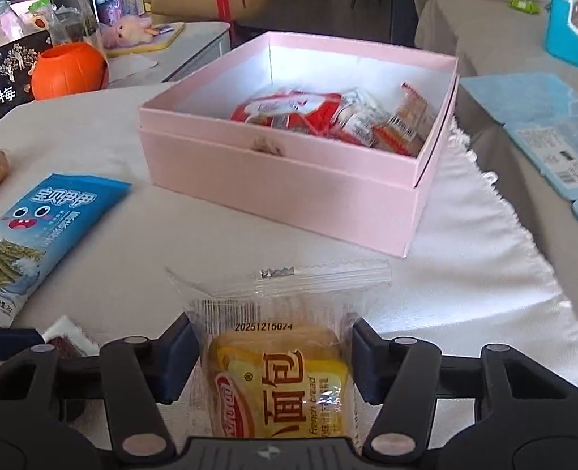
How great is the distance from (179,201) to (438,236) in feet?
0.599

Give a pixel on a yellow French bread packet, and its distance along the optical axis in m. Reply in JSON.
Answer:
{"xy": [278, 383], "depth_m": 0.102}

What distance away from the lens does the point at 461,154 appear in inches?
13.00

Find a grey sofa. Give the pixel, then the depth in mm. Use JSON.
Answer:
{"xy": [501, 42], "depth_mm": 849}

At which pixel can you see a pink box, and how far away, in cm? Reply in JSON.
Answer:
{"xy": [298, 174], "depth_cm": 24.5}

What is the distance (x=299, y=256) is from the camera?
0.255m

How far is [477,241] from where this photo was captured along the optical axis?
0.835ft

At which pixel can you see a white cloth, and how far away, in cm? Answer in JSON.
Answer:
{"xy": [490, 270], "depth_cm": 23.5}

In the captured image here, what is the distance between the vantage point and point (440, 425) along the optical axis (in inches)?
6.63

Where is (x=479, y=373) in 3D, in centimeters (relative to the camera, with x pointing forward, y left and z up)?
(8.0, -4.1, -2.9)

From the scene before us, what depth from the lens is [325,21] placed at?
99.18 inches

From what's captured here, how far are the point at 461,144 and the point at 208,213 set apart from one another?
225 millimetres

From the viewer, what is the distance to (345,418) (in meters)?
0.103

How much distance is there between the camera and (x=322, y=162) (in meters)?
0.235

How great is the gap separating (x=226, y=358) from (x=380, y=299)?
13.6 cm

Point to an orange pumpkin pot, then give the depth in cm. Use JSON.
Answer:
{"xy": [68, 69], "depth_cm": 62.5}

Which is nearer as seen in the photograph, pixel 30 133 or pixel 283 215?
pixel 283 215

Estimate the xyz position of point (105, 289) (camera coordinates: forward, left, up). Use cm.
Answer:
(24.0, 11.2, -3.4)

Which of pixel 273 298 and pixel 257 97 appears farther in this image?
pixel 257 97

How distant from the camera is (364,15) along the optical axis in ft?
8.592

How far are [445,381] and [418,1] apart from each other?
6.081 ft

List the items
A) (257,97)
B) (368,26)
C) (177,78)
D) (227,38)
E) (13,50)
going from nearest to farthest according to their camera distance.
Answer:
(257,97), (13,50), (177,78), (227,38), (368,26)
